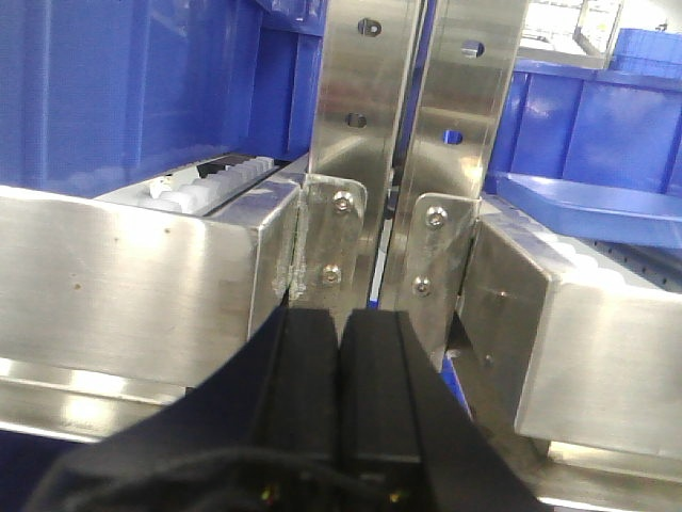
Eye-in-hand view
depth from camera for the spot at pixel (201, 41)
[metres] Use a full sentence.

The spot at pixel (201, 41) has a depth from the camera of 0.427m.

What distance is the spot at pixel (309, 62) from the camera at, in metres? Use a full sentence.

Seen from the camera, the spot at pixel (309, 62) lies at a depth of 0.627m.

How far off is the spot at pixel (602, 149) from whoever took this picture, in metres? Use a full sentence.

The spot at pixel (602, 149) has a depth from the camera of 0.707m.

Work out whether the spot at pixel (405, 140) or the spot at pixel (176, 334) is the more distant one. Use a full sentence.

As for the spot at pixel (405, 140) and the spot at pixel (176, 334), the farther away is the spot at pixel (405, 140).

